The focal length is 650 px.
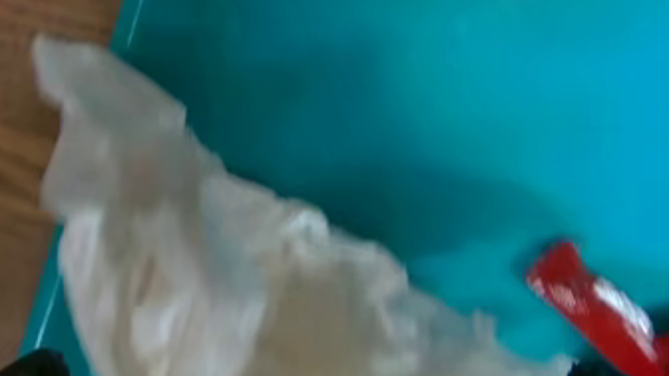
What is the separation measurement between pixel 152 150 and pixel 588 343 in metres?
0.128

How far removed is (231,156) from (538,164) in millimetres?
79

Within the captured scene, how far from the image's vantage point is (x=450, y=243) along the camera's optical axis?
173mm

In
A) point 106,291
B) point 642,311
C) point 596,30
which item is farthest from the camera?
point 642,311

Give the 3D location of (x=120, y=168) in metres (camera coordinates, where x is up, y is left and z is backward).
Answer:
(0.004, 0.044, -0.133)

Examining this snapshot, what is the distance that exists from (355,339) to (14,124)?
0.345 ft

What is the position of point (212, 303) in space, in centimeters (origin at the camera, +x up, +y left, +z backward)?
(-2.2, 2.3, -12.4)

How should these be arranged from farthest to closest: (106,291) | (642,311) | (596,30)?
(642,311) > (596,30) > (106,291)

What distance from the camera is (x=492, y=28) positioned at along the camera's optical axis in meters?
0.158

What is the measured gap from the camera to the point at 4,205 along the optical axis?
0.567ft

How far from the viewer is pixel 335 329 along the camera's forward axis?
13.3cm

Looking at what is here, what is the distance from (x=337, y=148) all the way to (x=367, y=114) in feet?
0.038

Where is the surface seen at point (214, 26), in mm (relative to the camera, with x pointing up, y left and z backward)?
(40, 30, -157)

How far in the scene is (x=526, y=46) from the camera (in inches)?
6.26

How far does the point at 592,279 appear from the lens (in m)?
0.173

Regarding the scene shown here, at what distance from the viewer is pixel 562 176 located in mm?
168

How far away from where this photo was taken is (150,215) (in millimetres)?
131

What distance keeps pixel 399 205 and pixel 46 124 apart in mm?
94

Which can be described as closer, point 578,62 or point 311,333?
point 311,333

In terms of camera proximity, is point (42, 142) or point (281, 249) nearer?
point (281, 249)

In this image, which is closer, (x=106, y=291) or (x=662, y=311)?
(x=106, y=291)

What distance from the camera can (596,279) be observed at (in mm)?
173
